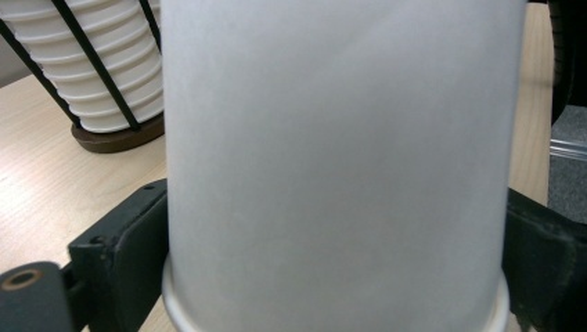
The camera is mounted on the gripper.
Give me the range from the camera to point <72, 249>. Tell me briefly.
Close to 6.0 cm.
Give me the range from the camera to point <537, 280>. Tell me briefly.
Close to 6.4 cm.
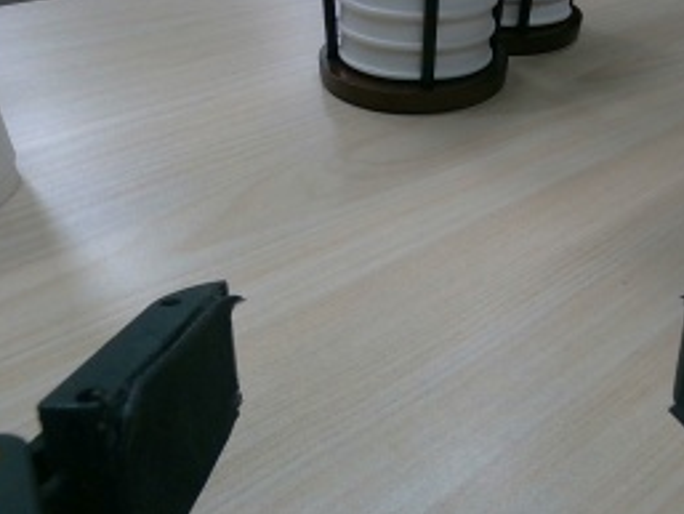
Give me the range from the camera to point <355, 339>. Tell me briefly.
Close to 18.4 cm.
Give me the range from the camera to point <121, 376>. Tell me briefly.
Close to 7.0 cm.
